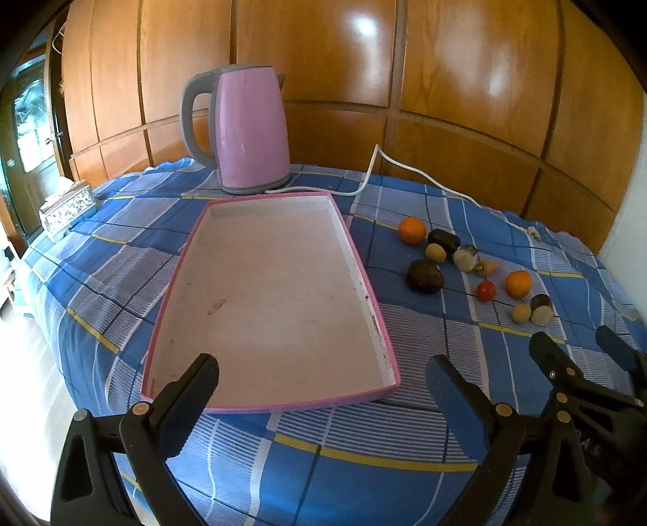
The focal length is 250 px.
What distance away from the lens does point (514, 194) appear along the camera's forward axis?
0.444 meters

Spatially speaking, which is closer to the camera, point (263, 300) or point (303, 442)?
point (303, 442)

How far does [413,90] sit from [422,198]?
24.0 centimetres

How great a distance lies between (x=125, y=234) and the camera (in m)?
0.346

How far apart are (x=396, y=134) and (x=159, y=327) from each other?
54.9 cm

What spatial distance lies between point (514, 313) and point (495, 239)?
0.195m

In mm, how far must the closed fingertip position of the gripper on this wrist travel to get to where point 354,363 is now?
76

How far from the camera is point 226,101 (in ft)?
1.020

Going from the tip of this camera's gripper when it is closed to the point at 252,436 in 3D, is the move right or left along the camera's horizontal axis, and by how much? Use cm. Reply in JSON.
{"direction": "left", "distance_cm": 5.0}

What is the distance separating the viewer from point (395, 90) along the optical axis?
1.281 feet

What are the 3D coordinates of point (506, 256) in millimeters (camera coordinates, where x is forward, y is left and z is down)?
(337, -317, -44)

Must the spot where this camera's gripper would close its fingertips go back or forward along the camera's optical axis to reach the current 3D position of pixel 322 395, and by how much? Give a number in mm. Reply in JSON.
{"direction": "forward", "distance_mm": 43}

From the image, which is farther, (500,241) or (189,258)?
(500,241)

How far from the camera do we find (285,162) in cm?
42.8

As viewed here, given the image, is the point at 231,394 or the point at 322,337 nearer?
the point at 231,394

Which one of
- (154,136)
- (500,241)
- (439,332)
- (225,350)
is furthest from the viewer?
(154,136)

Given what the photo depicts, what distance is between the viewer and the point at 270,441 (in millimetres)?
149

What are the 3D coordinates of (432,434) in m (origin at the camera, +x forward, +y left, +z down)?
(0.150, -0.085, 0.117)

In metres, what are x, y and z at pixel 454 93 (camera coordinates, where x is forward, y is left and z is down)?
(0.349, -0.276, -0.391)

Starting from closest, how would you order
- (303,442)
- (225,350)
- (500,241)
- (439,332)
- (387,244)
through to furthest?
1. (303,442)
2. (225,350)
3. (439,332)
4. (387,244)
5. (500,241)

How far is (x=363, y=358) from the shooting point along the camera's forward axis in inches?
7.75

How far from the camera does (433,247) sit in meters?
0.304

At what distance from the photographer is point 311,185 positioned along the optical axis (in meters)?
0.451

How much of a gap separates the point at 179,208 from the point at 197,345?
1.045ft

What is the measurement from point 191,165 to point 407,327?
27.25 inches

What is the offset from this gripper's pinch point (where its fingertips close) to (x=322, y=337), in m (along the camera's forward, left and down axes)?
(0.082, -0.001, 0.013)

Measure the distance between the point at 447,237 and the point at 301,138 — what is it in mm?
415
